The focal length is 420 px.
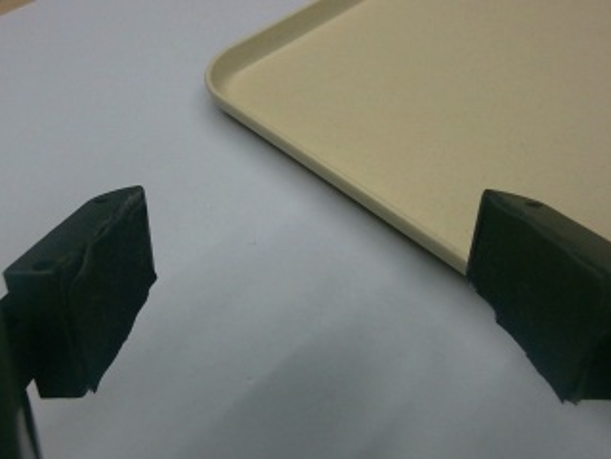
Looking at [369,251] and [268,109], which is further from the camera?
[268,109]

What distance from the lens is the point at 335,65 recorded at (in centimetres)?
22.5

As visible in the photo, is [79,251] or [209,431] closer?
[79,251]

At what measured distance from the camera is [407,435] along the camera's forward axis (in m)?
0.120

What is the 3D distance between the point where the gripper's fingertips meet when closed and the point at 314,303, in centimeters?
5.0

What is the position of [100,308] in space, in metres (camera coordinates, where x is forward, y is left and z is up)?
(0.076, 0.039, -0.015)

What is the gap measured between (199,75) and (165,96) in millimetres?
25

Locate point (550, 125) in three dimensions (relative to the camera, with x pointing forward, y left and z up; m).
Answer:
(0.188, -0.108, 0.046)

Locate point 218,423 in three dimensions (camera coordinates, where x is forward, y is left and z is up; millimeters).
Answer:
(124, 26, -59)

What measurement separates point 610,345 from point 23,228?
0.667 feet

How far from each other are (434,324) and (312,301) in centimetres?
4.2

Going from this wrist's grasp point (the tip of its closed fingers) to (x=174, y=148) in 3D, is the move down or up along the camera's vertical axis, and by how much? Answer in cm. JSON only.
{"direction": "up", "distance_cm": 3.5}

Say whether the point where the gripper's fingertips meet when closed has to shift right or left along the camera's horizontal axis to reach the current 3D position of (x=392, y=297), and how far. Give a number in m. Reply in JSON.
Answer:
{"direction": "right", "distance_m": 0.031}

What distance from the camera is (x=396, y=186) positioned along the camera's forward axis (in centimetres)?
17.1

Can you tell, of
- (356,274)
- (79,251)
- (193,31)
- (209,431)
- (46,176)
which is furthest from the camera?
(193,31)

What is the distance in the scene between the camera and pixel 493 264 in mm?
96

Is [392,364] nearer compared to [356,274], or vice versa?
[392,364]

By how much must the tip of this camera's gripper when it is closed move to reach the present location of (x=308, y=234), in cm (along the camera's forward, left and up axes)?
(5.7, -0.2, -0.6)

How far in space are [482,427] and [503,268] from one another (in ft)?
0.182

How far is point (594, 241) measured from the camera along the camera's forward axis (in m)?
0.079

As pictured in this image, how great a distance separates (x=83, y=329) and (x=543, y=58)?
0.242 metres

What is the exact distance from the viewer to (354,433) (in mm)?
121

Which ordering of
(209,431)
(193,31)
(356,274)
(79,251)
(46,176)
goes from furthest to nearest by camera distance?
1. (193,31)
2. (46,176)
3. (356,274)
4. (209,431)
5. (79,251)

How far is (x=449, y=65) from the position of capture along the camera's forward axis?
0.719 ft

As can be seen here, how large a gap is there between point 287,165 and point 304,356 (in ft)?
0.291

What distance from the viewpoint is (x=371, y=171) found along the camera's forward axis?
177 millimetres

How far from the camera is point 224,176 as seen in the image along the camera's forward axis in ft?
0.612
